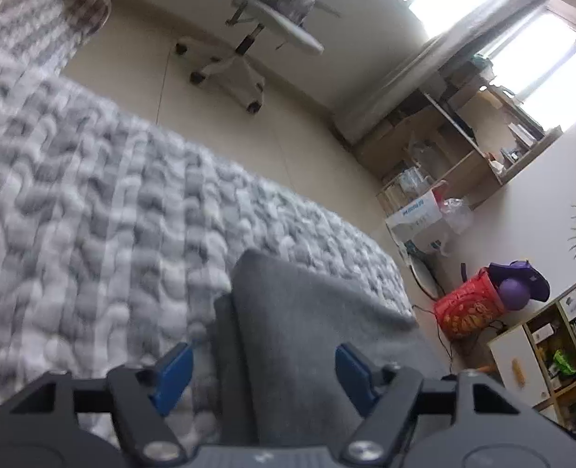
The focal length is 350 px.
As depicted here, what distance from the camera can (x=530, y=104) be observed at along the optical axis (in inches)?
78.48

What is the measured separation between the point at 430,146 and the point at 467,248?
2.763 feet

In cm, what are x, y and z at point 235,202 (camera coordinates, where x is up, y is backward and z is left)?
(2.5, -26.5, 4.0)

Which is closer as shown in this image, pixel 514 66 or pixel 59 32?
pixel 59 32

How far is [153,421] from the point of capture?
0.059 m

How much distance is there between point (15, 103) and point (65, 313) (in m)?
0.154

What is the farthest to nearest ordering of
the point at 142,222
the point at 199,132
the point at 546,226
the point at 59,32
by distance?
the point at 546,226 → the point at 199,132 → the point at 59,32 → the point at 142,222

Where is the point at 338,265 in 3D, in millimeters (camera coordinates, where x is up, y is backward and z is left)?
(-28, -312, -45)

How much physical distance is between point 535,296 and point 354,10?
2048 mm

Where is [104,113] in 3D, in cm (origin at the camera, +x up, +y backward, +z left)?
(9.4, -22.5, 13.5)

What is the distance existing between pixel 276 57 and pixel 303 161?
3.098 feet

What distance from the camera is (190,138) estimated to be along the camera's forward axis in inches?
44.30

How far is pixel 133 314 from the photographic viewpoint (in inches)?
6.08

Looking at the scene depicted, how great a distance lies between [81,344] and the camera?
12.7 cm

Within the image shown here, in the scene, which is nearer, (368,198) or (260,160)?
(260,160)

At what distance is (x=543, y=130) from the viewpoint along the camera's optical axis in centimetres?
175.6

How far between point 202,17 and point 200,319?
7.168 ft

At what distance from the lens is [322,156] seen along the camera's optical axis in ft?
6.459

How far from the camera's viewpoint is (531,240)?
160.5cm

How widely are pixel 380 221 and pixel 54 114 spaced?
1.969m

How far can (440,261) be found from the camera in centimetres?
201.2

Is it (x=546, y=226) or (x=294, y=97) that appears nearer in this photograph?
(x=546, y=226)

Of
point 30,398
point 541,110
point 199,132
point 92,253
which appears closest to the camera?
point 30,398
